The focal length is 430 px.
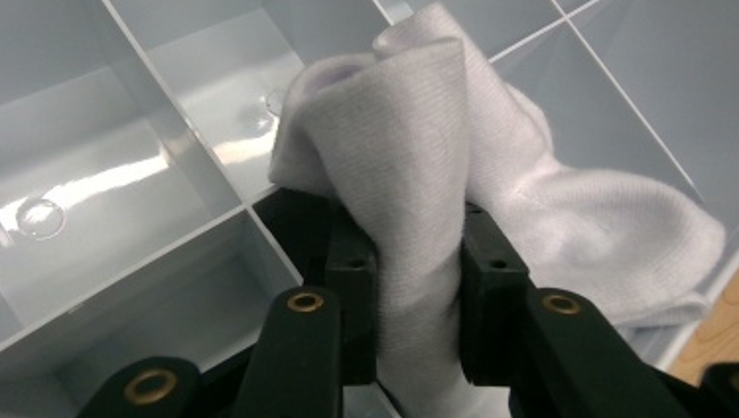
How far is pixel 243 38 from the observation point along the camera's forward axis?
26.4cm

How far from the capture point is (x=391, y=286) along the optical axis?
0.284 ft

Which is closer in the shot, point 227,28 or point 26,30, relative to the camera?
point 26,30

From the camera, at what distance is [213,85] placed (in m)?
0.251

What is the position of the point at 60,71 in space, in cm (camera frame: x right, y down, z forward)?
(-15.7, -6.9, 21.4)

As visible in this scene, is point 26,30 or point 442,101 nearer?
point 442,101

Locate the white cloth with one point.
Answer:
(499, 182)

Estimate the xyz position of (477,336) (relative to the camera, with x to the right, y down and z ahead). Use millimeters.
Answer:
(20, 24, 80)

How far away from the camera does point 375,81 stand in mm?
78

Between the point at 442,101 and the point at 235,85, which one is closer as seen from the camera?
the point at 442,101

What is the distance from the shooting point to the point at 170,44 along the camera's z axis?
24.9 centimetres

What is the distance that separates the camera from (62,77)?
217 millimetres

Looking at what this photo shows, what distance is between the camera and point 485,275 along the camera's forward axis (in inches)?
2.98

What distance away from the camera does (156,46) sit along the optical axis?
0.804 feet

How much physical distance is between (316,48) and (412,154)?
0.664 ft

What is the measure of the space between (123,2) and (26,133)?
81 mm

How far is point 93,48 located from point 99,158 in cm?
5.5

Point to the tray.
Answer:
[97, 202]

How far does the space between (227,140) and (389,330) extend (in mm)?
189
